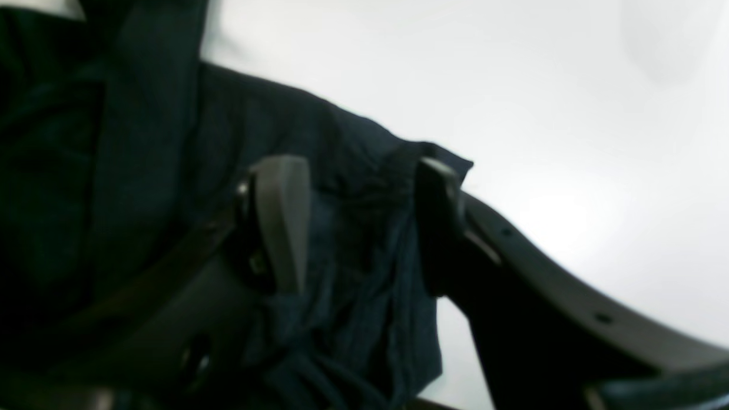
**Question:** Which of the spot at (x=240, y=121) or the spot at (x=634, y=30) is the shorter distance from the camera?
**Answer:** the spot at (x=240, y=121)

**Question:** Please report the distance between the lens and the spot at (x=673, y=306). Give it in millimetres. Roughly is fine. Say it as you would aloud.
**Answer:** one hundred ninety-nine millimetres

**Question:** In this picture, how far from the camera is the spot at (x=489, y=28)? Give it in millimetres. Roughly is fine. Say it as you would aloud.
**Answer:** two hundred twenty-seven millimetres

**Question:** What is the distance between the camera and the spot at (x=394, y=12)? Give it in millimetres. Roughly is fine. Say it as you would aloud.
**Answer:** two hundred twenty-one millimetres

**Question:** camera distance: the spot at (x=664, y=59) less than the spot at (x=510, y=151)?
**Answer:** nope

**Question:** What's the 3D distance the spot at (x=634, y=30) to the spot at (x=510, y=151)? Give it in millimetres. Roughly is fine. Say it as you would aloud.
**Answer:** one hundred forty-nine millimetres

